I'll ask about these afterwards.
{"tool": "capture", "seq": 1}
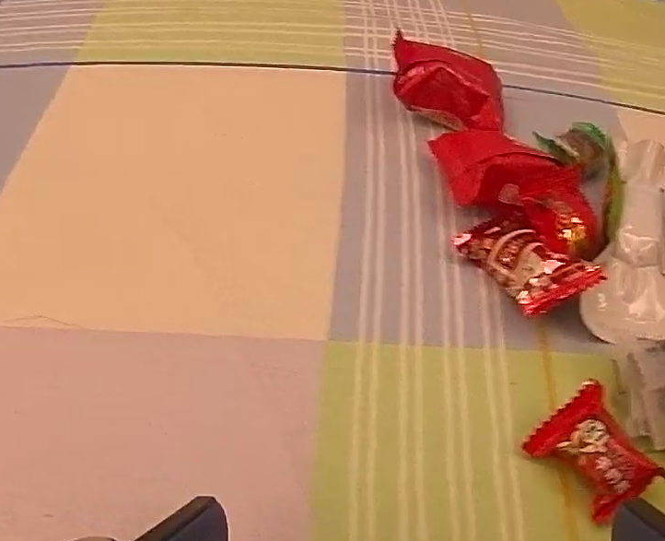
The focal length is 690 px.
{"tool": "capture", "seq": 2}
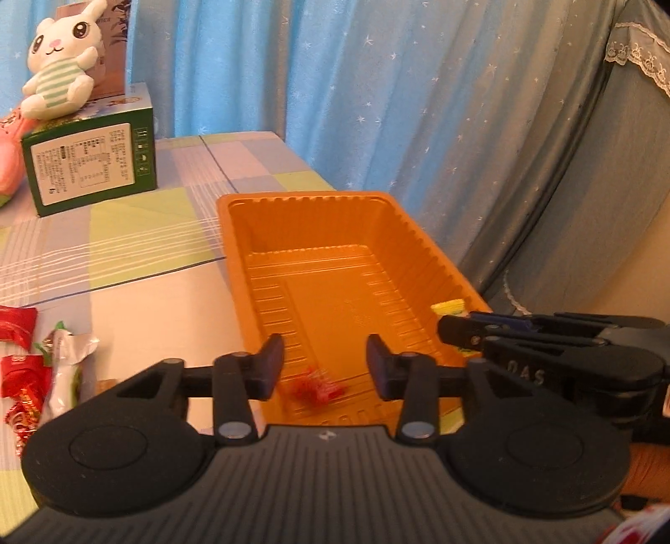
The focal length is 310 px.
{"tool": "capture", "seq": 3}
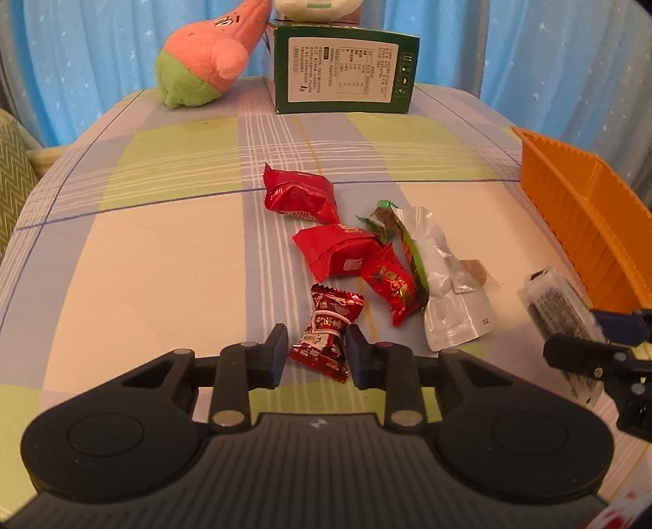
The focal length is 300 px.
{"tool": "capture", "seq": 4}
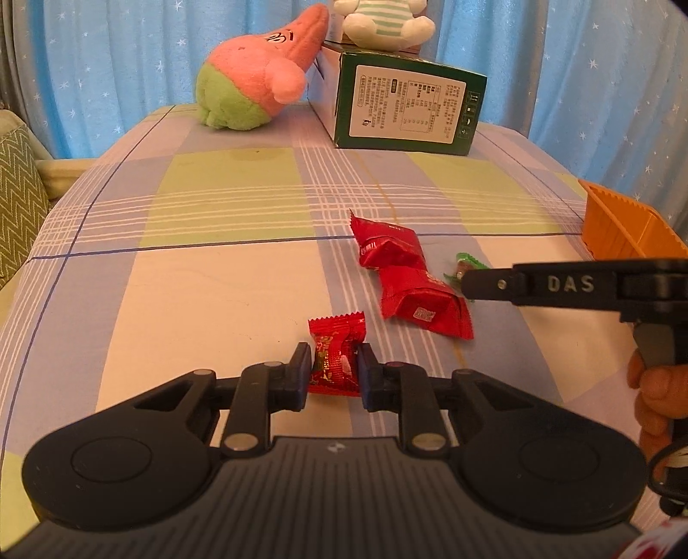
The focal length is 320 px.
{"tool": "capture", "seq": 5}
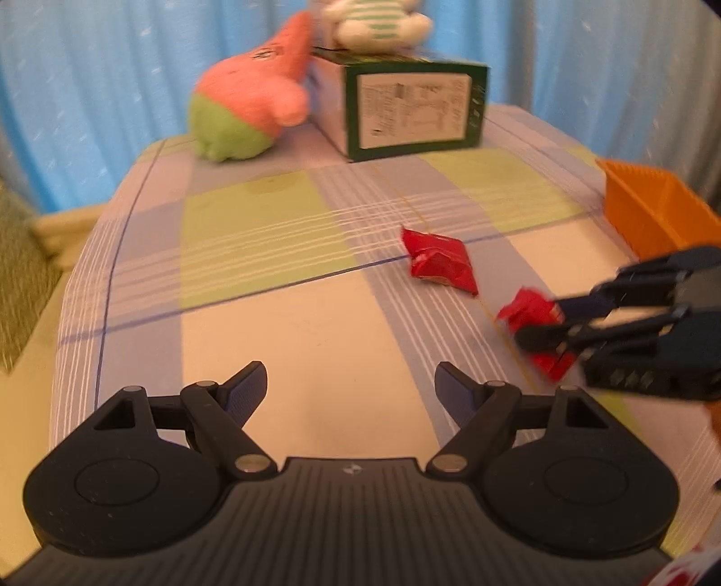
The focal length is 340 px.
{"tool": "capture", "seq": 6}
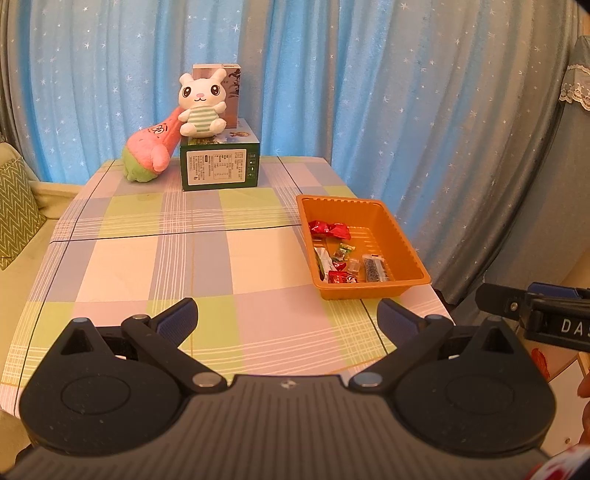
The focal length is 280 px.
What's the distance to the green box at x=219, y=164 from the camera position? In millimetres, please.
669
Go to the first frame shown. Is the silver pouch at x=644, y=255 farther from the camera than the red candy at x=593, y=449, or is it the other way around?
silver pouch
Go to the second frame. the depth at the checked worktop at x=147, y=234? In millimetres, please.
334
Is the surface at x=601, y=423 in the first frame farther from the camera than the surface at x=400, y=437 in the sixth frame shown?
yep
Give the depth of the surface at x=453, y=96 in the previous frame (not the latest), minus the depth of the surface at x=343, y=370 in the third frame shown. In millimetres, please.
217
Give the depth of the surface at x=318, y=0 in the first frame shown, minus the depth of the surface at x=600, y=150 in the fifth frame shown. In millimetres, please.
-353
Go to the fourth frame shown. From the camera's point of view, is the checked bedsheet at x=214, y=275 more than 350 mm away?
nope
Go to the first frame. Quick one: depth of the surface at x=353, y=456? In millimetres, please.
201
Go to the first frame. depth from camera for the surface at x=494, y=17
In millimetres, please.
405
